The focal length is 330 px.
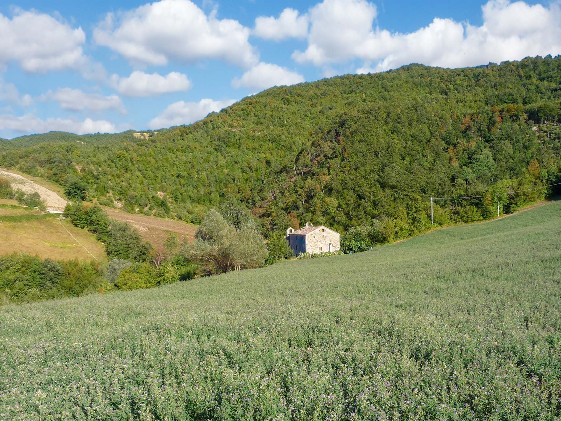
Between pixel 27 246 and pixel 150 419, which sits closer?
pixel 150 419

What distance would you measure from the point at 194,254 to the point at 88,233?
137 feet

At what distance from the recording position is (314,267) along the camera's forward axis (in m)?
34.1

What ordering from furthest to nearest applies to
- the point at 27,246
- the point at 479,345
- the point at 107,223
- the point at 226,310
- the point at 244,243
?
the point at 107,223
the point at 27,246
the point at 244,243
the point at 226,310
the point at 479,345

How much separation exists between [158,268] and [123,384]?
3796 cm

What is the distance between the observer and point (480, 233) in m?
44.3

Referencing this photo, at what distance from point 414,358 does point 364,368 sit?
3.03 feet

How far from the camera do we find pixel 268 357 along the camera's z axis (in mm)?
5666

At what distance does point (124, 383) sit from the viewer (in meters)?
5.09

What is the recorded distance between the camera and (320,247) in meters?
60.7

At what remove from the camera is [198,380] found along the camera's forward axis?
4934 millimetres

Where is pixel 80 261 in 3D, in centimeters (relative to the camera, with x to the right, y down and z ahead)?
(-3289, 841, 5611)

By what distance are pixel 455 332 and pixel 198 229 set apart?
41.8 m

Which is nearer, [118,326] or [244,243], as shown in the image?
[118,326]

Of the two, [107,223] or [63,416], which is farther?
[107,223]

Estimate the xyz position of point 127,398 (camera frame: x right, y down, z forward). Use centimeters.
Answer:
(-210, 258, 464)

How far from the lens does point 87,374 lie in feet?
17.5

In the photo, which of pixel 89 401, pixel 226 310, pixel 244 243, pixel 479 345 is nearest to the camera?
pixel 89 401

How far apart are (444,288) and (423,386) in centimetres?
1106

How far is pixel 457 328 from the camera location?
7.20 meters

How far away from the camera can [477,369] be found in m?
4.78

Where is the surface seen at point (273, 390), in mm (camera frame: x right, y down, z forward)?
(-84, 2341, 4317)

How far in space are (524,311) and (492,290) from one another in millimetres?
4062
